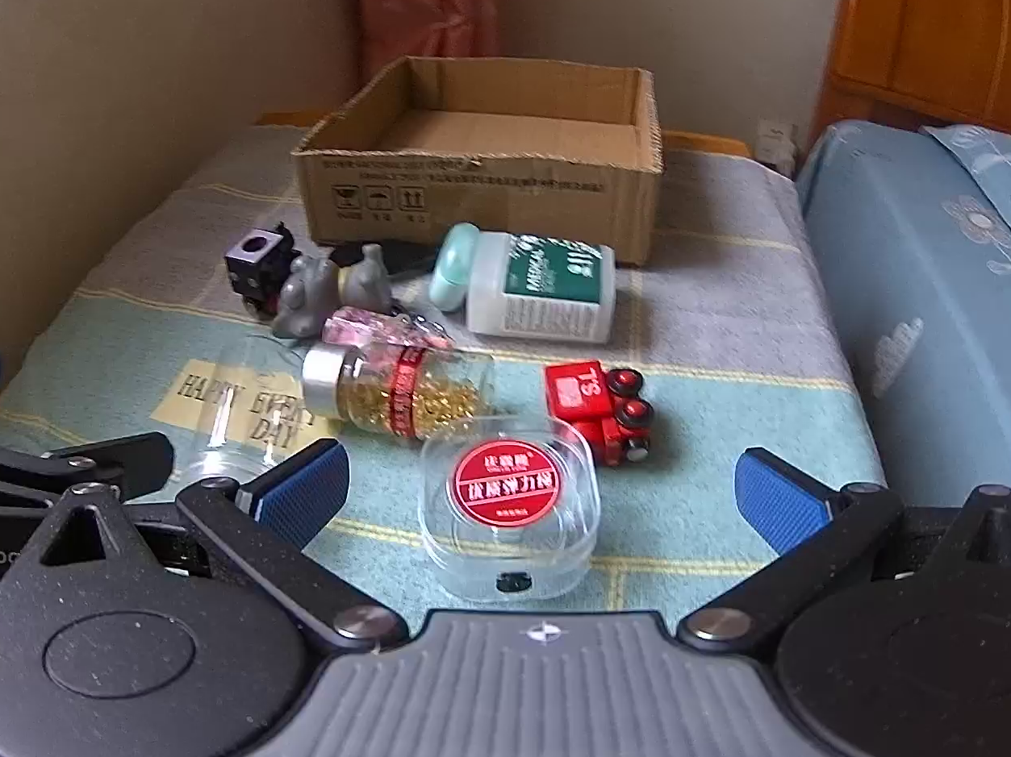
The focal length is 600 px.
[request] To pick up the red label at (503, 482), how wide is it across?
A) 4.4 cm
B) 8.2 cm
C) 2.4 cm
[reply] A
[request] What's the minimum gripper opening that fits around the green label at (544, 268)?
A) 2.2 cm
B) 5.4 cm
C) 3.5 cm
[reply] B
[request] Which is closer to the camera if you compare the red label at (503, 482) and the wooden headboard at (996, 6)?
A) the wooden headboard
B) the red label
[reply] B
